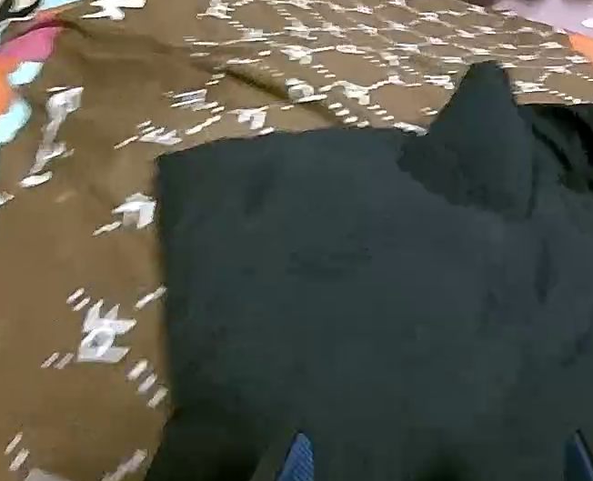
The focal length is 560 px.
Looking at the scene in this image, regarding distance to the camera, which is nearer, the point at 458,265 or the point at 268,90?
the point at 458,265

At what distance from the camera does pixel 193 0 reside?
67.0 cm

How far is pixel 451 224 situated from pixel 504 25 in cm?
70.0

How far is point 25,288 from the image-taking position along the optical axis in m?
0.280

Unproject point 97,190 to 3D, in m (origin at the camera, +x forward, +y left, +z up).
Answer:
(0.336, 0.127, 0.033)

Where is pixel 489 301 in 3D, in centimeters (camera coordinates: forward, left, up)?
(25.1, -9.1, -2.8)

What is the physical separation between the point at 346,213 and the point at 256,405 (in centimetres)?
12.5

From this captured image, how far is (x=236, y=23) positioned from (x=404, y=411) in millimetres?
574

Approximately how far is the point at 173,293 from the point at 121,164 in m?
0.155

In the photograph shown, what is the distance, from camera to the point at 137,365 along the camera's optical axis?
237 millimetres

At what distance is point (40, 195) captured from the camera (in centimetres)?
34.8

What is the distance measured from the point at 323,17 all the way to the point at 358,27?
0.062 metres

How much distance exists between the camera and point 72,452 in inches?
7.92

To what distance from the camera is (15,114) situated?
20.87 inches

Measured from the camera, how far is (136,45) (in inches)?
22.73

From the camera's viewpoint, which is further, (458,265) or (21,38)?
(21,38)

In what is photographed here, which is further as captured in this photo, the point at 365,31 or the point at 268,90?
the point at 365,31

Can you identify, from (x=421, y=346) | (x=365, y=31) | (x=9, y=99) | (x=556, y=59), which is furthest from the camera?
(x=365, y=31)

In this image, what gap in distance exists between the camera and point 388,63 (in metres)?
0.545

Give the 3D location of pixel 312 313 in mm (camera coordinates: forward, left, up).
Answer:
(233, -6, -30)

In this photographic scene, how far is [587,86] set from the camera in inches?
21.25

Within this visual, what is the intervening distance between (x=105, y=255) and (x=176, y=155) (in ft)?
0.222

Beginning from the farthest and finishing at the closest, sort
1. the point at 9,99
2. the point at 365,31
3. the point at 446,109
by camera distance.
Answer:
the point at 365,31 → the point at 9,99 → the point at 446,109
